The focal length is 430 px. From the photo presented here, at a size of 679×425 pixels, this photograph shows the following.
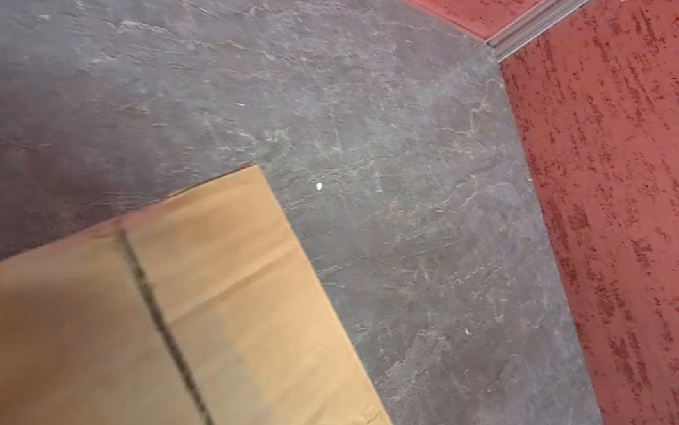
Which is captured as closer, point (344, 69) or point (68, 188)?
point (68, 188)

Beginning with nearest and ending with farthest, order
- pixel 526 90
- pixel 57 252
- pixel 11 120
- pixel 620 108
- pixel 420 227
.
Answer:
1. pixel 57 252
2. pixel 11 120
3. pixel 420 227
4. pixel 620 108
5. pixel 526 90

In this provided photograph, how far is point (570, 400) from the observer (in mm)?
575

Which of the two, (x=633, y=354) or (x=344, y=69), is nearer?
(x=344, y=69)

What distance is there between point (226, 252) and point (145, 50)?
25.7 cm

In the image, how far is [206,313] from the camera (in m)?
0.147

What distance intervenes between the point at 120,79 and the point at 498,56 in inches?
27.44

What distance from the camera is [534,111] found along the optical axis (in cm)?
76.7

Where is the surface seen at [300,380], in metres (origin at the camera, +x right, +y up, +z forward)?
(-0.014, -0.058, 0.162)

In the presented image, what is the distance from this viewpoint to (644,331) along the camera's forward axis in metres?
0.624

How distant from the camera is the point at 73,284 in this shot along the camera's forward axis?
0.128m

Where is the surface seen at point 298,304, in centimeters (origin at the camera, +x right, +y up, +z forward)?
(-1.5, -3.4, 17.2)

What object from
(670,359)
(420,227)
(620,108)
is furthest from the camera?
(620,108)

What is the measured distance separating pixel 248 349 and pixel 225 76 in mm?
292

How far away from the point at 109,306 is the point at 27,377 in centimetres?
2.4

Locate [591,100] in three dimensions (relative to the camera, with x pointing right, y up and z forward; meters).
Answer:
(0.420, 0.174, 0.690)

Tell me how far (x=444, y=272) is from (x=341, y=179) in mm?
162

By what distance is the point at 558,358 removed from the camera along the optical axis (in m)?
0.587

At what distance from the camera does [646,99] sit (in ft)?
2.059

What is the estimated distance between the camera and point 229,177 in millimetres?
168

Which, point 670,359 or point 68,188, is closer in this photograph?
point 68,188

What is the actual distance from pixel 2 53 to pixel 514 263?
571 millimetres

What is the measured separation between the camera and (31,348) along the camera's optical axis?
118 millimetres
